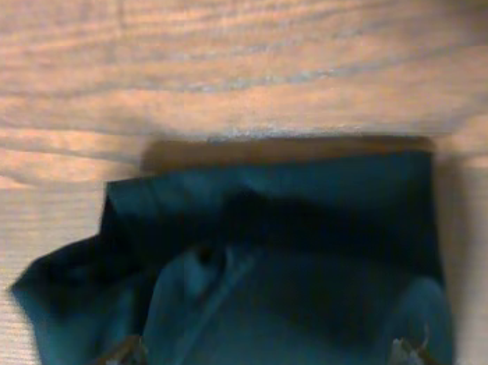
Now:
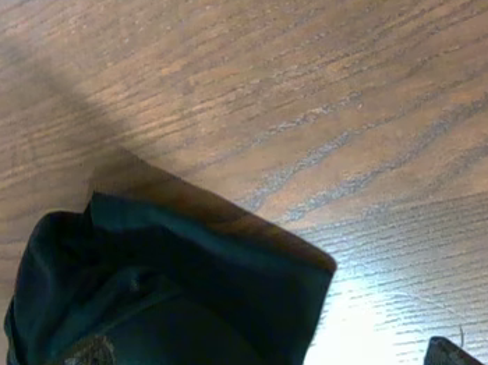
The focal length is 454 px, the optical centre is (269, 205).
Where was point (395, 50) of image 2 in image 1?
out of view
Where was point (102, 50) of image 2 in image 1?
out of view
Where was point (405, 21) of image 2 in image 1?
out of view
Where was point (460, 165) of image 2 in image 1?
out of view
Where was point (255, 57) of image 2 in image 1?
out of view
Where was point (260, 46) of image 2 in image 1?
out of view
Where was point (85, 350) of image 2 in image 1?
on the gripper
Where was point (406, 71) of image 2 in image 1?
out of view
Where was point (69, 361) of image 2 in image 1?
on the gripper
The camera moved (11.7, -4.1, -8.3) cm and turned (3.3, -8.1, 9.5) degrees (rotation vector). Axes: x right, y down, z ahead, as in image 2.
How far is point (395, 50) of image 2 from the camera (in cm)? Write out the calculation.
Match in image 1: out of view, so can't triangulate
Depth ≈ 23.8 cm
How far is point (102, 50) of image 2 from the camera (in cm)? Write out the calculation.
Match in image 1: out of view, so can't triangulate
Depth ≈ 30.4 cm
